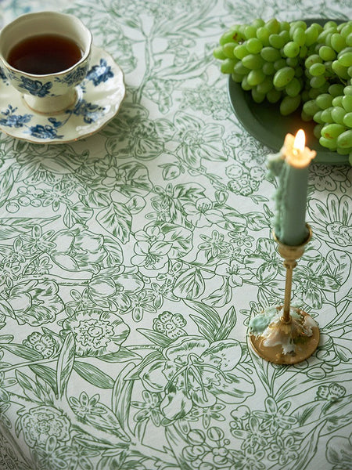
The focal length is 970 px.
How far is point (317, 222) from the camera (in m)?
0.92
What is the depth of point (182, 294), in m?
0.88
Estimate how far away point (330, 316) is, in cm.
85.6
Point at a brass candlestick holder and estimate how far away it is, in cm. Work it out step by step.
Pixel: (285, 321)
Endpoints: (282, 363), (307, 225)
Span in the image = sqrt((307 - 282)**2 + (363 - 225)**2) = 140 px
Physical span ~ 12.0 cm
Distance = focal length * physical span / span in the image = 970 * 12.0 / 140 = 83.1 cm
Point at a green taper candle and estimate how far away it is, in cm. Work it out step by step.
Pixel: (291, 189)
Endpoints: (290, 245), (299, 129)
Span in the image = sqrt((299 - 290)**2 + (245 - 129)**2) = 116 px
Physical span ~ 8.6 cm
Distance = focal length * physical span / span in the image = 970 * 8.6 / 116 = 71.9 cm
